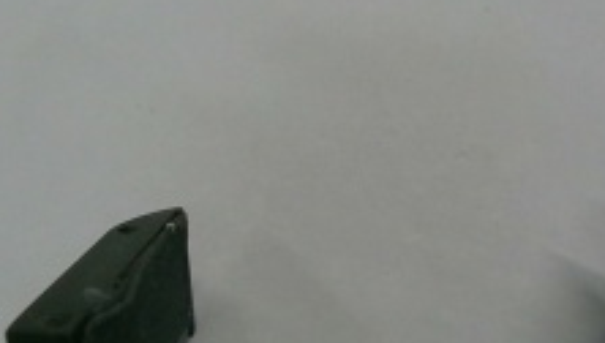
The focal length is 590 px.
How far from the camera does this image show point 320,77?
15.0 cm

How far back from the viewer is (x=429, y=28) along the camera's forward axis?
0.16 m

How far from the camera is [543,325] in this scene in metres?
0.12

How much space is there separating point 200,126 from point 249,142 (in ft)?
0.04

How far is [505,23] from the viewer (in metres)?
0.16

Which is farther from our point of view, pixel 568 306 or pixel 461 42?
pixel 461 42

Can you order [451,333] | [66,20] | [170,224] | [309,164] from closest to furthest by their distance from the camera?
[170,224] < [451,333] < [309,164] < [66,20]

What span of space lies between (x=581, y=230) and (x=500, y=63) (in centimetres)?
4.9

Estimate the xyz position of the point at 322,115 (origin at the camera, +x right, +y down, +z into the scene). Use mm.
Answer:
(5, -13, 144)

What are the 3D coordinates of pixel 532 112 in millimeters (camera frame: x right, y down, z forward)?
(57, -15, 143)

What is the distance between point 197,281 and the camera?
12.2 cm

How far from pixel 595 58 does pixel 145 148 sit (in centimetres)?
11.6

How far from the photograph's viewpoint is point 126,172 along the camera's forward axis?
5.34 inches

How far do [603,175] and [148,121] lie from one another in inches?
4.23

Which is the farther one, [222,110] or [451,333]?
[222,110]

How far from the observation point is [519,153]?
137 millimetres

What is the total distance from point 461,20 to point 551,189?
0.06m

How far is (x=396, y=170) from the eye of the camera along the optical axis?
135 mm

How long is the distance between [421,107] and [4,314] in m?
0.10

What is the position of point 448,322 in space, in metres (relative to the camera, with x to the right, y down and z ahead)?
(0.029, 0.030, 0.116)

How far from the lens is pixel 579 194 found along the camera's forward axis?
0.429 feet

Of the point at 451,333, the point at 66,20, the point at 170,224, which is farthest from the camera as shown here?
the point at 66,20

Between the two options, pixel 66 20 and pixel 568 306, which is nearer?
pixel 568 306
